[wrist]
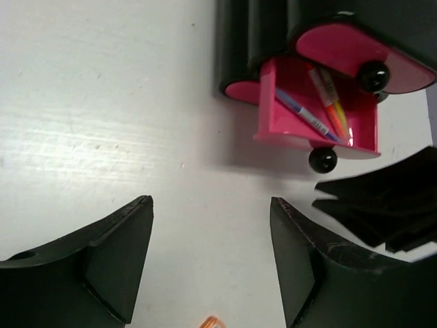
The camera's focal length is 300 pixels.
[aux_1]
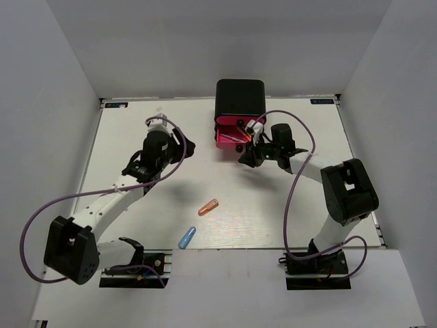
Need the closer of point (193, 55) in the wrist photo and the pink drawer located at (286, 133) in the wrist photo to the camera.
pink drawer located at (286, 133) in the wrist photo
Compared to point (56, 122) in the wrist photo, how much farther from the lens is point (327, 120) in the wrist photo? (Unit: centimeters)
9
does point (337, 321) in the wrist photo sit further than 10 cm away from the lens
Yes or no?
No.
